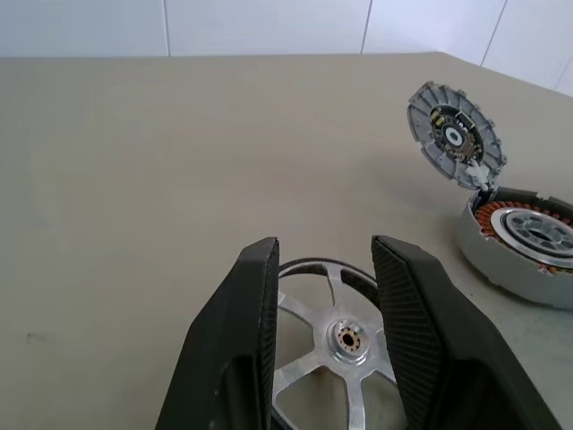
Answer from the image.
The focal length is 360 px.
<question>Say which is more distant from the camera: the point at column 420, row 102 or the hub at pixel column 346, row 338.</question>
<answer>point at column 420, row 102</answer>
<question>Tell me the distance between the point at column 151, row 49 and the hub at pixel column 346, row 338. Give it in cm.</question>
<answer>58.0</answer>
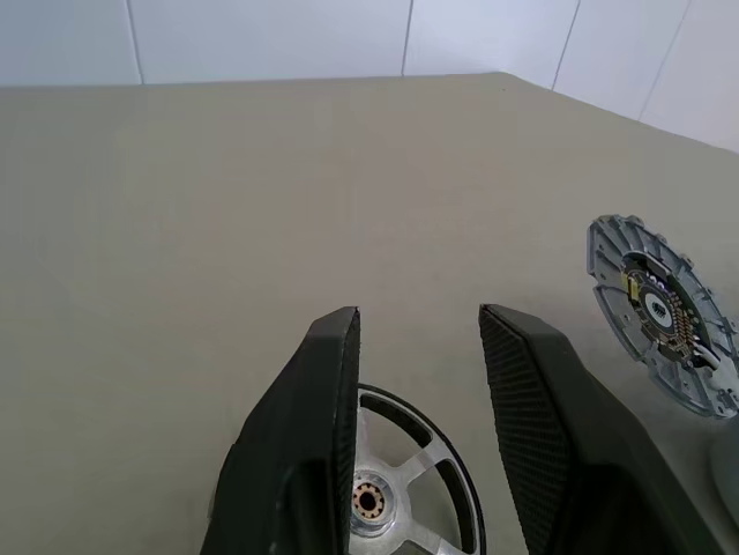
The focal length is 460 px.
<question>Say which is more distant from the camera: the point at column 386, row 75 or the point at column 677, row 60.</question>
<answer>point at column 677, row 60</answer>
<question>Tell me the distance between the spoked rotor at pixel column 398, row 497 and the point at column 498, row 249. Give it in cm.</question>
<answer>21.3</answer>
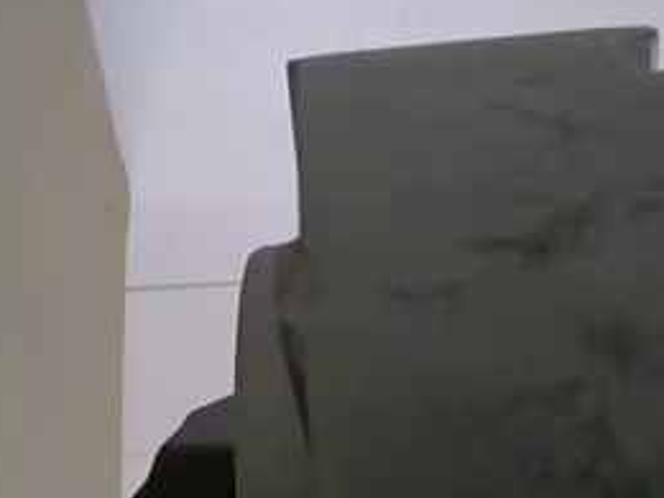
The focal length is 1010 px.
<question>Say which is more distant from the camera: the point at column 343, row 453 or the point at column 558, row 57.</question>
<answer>point at column 558, row 57</answer>
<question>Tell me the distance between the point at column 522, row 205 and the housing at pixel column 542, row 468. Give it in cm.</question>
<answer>2.0</answer>
